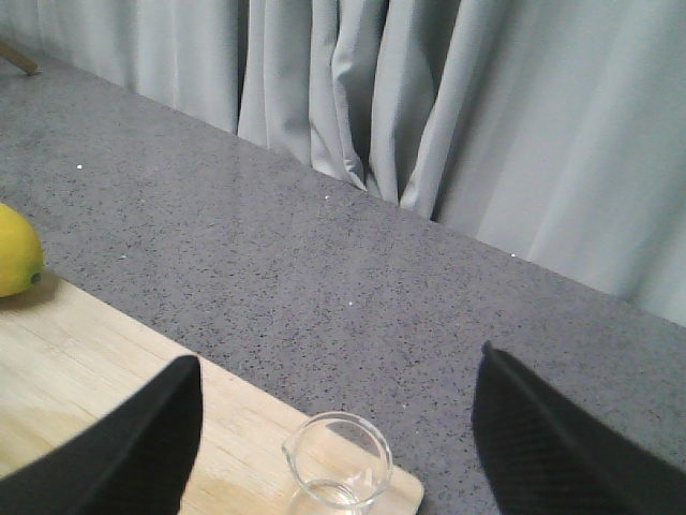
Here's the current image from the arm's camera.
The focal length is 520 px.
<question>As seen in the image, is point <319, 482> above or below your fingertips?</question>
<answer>In the image, point <319, 482> is below the fingertips.</answer>
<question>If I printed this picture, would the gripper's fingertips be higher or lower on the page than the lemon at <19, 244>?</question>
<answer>In the picture, the gripper's fingertips appear lower than the lemon at <19, 244>.</answer>
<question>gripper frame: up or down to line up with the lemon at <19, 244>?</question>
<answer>Move down.</answer>
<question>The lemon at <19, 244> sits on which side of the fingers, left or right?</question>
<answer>Left for the lemon at <19, 244>.</answer>
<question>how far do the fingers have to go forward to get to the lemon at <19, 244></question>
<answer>Something like 23.3 cm.</answer>
